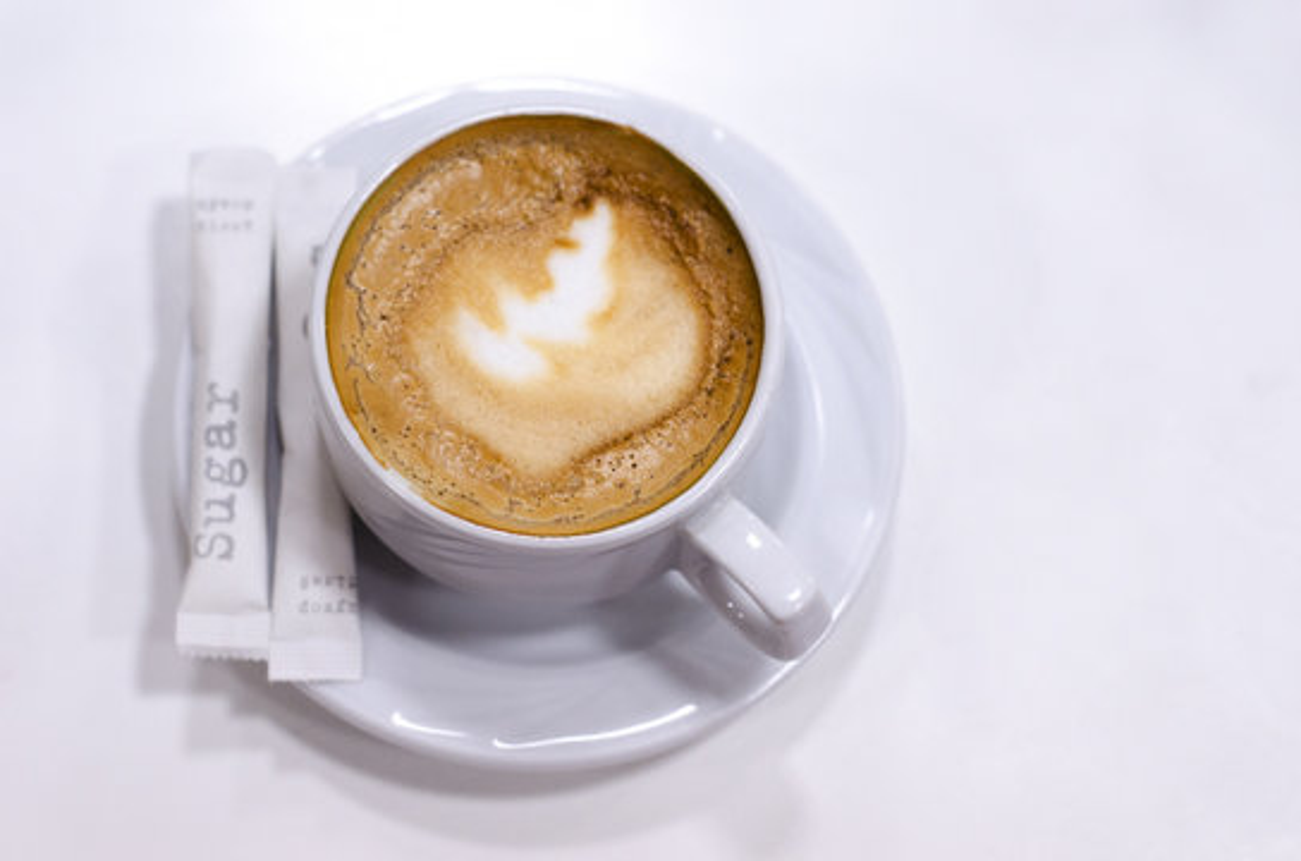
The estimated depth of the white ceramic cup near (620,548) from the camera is 36.3 centimeters.
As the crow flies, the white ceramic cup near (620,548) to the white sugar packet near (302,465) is 7.8 centimeters.
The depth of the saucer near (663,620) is 39.9 centimeters.
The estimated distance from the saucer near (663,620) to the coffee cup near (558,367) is 5.9 centimeters.
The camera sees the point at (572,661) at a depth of 39.5 centimeters.
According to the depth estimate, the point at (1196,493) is 45.3 centimeters from the camera.
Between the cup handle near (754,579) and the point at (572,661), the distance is 5.7 centimeters.
